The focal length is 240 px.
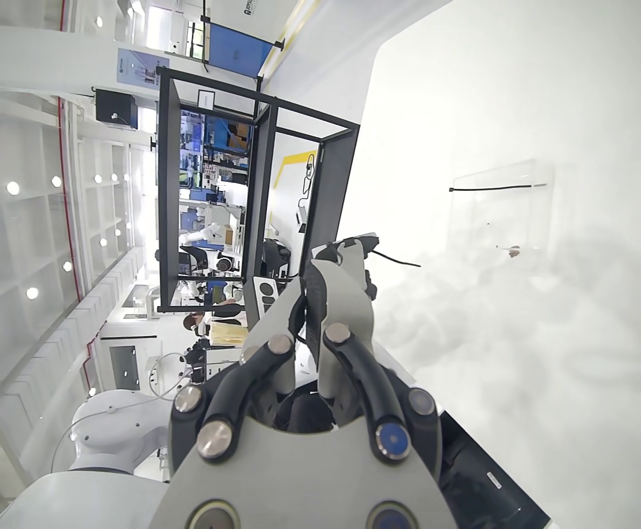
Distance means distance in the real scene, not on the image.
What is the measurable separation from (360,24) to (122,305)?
5492 mm

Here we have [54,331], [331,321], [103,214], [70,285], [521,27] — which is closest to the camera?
[331,321]

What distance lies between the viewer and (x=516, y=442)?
0.261 meters

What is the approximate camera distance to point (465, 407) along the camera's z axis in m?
0.323

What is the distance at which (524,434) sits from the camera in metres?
0.255

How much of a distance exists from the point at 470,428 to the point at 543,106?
413mm

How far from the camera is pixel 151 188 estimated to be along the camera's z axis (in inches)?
195.32

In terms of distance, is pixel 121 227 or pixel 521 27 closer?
pixel 521 27

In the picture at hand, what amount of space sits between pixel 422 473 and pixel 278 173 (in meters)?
3.563

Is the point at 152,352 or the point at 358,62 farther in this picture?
the point at 152,352

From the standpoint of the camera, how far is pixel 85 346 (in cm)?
361.7

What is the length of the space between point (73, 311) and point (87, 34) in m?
4.246

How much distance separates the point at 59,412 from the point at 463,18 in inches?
199.19

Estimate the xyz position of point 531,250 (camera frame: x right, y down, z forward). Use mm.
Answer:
(250, -15, 262)

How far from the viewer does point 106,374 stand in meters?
4.161

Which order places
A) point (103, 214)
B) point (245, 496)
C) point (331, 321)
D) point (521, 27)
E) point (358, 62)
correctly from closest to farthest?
point (245, 496) < point (331, 321) < point (521, 27) < point (358, 62) < point (103, 214)

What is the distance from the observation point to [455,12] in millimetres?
343

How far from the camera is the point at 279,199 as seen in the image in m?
3.280

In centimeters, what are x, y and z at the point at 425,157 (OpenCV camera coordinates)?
(19.1, -18.1, 40.3)

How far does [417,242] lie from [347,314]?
1.194 ft

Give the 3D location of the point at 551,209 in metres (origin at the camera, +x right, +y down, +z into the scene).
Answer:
(0.260, -0.058, 0.244)

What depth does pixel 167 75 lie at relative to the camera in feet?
2.230

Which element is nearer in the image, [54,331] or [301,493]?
[301,493]
